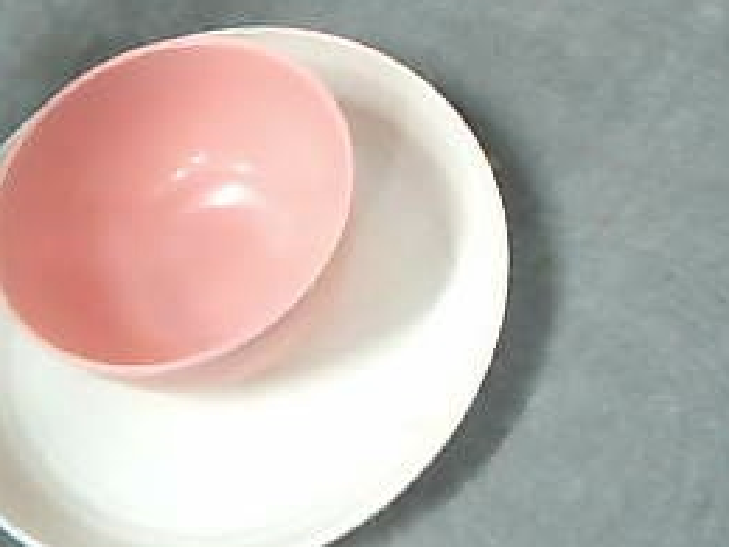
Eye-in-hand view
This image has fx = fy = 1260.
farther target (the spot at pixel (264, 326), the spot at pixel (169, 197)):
The spot at pixel (169, 197)
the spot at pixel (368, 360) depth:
0.406 m
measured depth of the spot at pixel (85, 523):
0.398 m
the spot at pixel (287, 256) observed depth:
0.417 m
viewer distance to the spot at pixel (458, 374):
0.396 m
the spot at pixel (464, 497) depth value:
0.384 m
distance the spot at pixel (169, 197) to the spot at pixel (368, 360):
0.095 m
